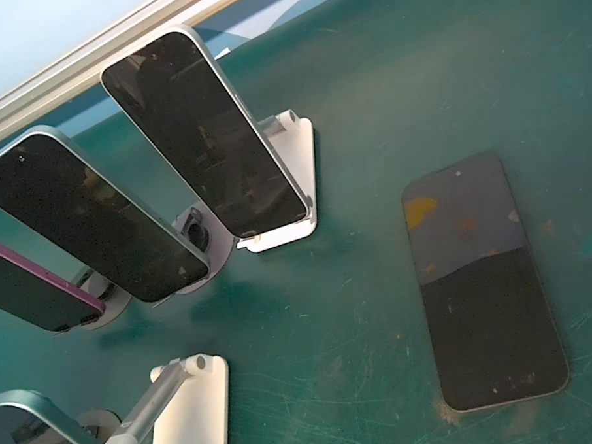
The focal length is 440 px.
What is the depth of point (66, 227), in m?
0.299
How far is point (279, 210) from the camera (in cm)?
33.1
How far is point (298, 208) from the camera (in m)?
0.328
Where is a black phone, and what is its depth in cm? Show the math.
Pixel: (167, 84)
Opposite edges: (142, 48), (264, 231)
Apparent size = √((264 - 142)² + (231 - 48)²) = 220 px
Actual size ≈ 14.0 cm
Distance from the camera = focal length · actual size / apparent size = 440 · 14.0 / 220 = 28.0 cm
